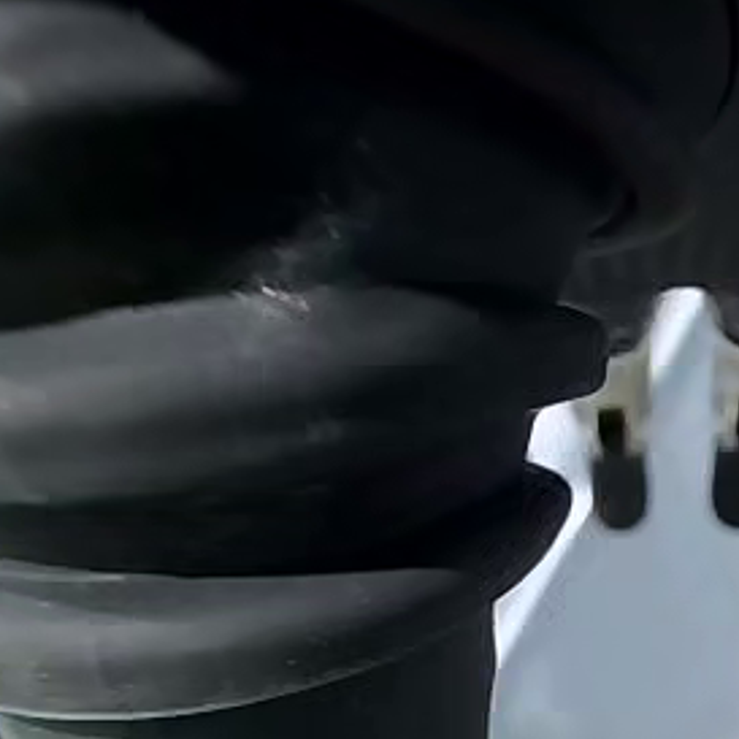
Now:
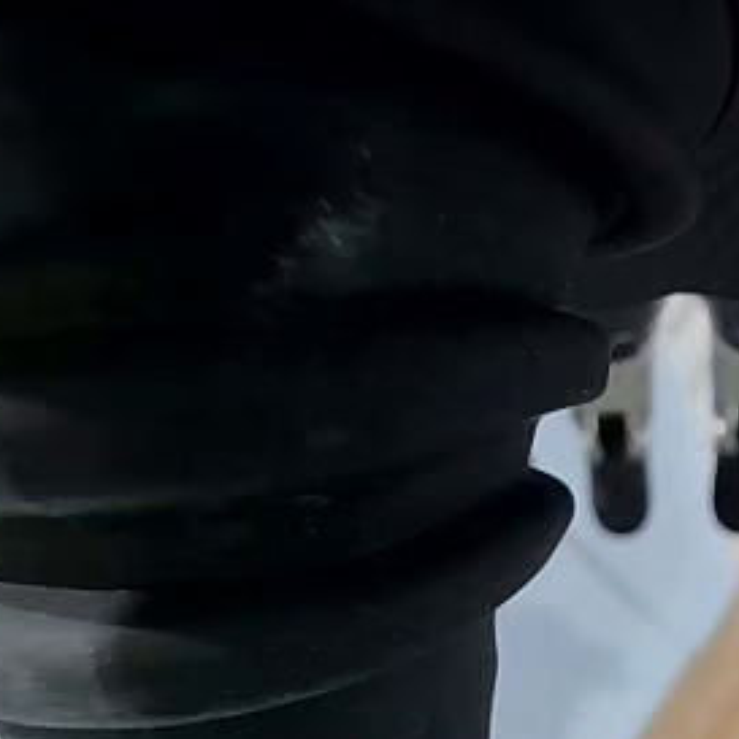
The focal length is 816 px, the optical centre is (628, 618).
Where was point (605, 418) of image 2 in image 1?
on the gripper
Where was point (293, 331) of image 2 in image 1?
on the gripper
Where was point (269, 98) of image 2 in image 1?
on the gripper
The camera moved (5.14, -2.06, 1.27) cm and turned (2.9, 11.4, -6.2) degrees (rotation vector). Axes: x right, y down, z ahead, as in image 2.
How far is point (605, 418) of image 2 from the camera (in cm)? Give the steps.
Same point in image 1: it moves with the camera, so can't triangulate
Estimated depth ≈ 13.8 cm
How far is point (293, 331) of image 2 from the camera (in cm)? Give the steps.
Same point in image 1: it moves with the camera, so can't triangulate
Estimated depth ≈ 4.5 cm
